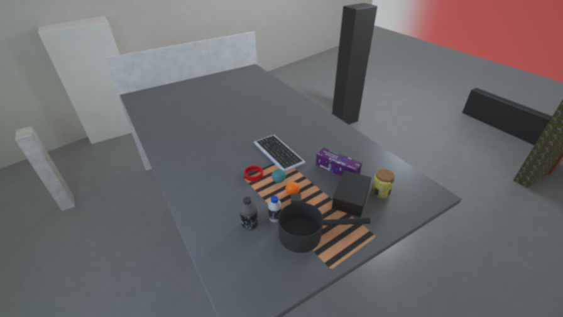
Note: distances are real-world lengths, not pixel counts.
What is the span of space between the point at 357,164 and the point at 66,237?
1996mm

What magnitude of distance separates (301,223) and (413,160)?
1.853 metres

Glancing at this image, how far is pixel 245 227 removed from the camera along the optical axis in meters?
1.195

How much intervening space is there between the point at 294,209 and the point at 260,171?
343 mm

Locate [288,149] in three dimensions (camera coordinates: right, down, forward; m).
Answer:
(0.035, -0.048, 1.608)

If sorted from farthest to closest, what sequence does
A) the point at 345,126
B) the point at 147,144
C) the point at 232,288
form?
the point at 345,126, the point at 147,144, the point at 232,288

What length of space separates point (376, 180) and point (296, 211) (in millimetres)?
380

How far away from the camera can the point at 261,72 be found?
8.186 feet

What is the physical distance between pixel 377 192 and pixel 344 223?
30.9cm

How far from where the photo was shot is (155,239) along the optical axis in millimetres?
2044

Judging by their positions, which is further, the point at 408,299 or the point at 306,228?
the point at 408,299

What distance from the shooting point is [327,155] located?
4.833ft

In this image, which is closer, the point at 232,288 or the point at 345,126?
the point at 232,288

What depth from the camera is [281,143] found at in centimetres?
165.4

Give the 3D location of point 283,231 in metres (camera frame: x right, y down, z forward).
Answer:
(0.008, 0.260, 1.086)

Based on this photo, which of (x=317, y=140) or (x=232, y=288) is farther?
(x=317, y=140)

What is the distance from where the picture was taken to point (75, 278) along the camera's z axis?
5.970 ft

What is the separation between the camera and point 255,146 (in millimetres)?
1659

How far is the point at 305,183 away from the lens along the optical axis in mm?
1419

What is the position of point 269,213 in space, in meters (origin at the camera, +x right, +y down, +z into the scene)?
(-0.047, 0.221, 1.220)

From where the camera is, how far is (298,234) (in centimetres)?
118.2

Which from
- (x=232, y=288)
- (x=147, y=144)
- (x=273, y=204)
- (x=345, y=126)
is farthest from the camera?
(x=345, y=126)

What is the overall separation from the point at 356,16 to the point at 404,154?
1271mm
